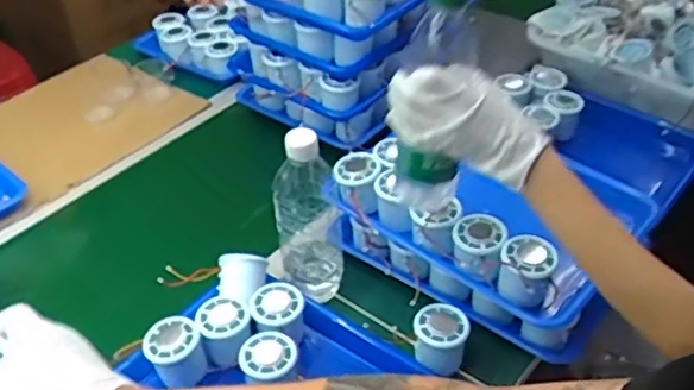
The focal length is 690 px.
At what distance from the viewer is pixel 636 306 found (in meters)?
0.591

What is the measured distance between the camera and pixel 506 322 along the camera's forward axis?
742 millimetres

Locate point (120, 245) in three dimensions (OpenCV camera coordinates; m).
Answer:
(-0.448, 0.100, 1.368)

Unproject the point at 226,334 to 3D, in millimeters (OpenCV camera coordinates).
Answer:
(-124, 144, 712)

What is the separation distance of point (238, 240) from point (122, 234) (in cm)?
44.7

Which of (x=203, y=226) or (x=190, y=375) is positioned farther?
(x=203, y=226)

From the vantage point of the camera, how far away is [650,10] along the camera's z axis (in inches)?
42.37

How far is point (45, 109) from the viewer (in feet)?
3.746

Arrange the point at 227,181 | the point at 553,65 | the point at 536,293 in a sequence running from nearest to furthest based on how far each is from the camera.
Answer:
the point at 536,293 → the point at 553,65 → the point at 227,181

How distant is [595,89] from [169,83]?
0.709 meters

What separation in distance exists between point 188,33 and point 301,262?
1.960ft

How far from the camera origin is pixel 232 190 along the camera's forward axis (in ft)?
4.058

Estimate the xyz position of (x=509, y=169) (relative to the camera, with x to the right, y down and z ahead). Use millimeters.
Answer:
(142, -22, 604)

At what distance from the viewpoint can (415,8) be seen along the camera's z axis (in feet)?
2.678

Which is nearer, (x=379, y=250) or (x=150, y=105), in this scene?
(x=379, y=250)

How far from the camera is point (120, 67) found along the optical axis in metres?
1.217

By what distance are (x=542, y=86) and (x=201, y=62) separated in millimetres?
569

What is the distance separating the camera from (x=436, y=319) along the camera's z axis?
2.362ft

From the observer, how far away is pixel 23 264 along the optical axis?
1.379 m

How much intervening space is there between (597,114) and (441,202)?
44.8 centimetres

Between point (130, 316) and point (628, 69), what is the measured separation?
41.13 inches

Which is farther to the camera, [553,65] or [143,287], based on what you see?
[143,287]

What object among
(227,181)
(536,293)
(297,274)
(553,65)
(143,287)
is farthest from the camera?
(143,287)
